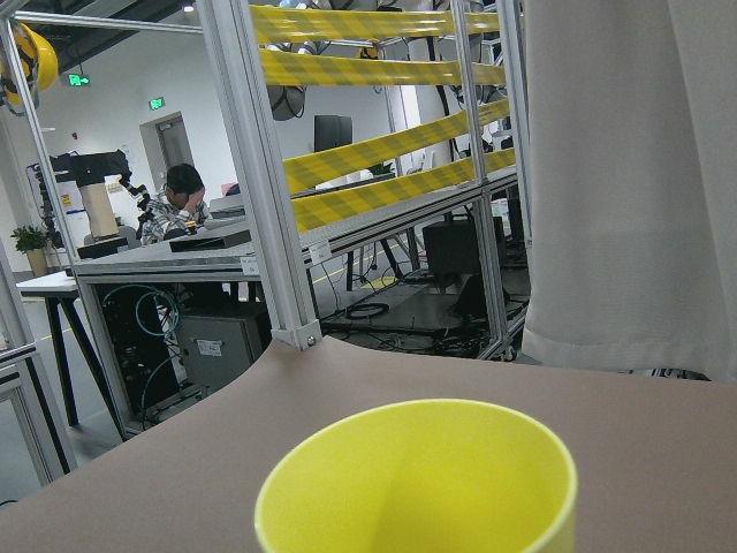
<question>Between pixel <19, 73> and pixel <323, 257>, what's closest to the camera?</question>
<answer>pixel <323, 257></answer>
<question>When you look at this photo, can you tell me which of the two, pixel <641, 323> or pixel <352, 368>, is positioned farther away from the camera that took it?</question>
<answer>pixel <641, 323></answer>
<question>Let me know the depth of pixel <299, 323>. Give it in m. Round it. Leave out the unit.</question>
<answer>0.49</answer>
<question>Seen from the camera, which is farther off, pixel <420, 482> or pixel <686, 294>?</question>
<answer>pixel <686, 294></answer>
